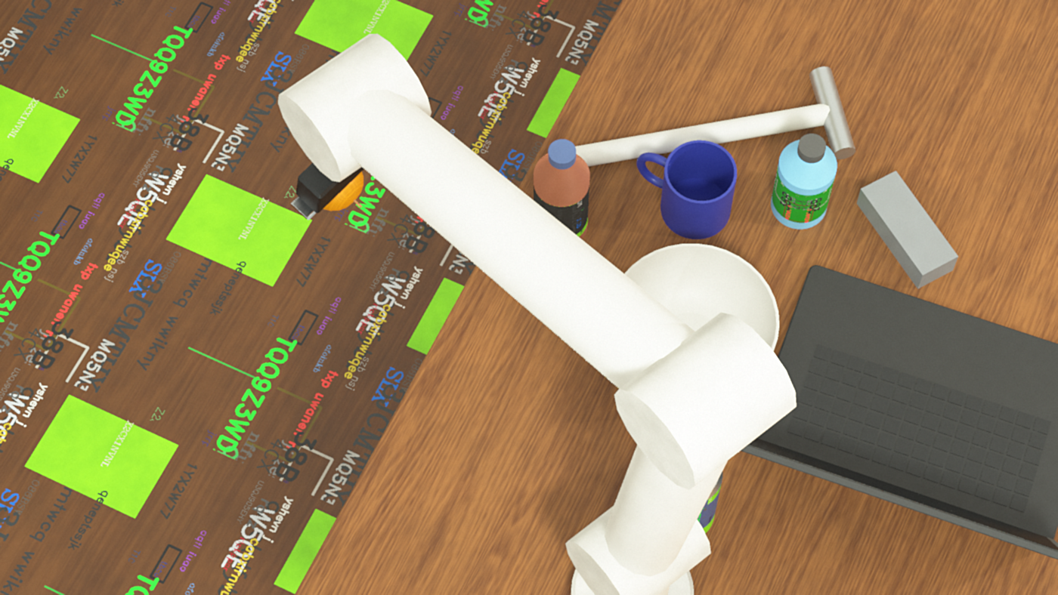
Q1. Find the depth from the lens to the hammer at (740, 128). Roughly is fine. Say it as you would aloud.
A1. two hundred fifty-two centimetres

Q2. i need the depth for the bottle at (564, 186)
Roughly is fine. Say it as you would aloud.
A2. two hundred thirty-seven centimetres

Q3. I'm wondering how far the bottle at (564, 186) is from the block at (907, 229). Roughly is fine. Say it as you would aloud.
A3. forty centimetres

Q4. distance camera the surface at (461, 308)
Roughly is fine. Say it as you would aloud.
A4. two hundred forty-five centimetres

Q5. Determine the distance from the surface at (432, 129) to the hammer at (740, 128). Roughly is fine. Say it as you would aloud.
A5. sixty-six centimetres

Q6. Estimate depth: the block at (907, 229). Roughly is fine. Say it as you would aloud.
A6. two hundred forty-five centimetres

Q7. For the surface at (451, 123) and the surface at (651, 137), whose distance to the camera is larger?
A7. the surface at (451, 123)

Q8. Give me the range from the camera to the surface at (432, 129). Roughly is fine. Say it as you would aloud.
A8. one hundred ninety-five centimetres

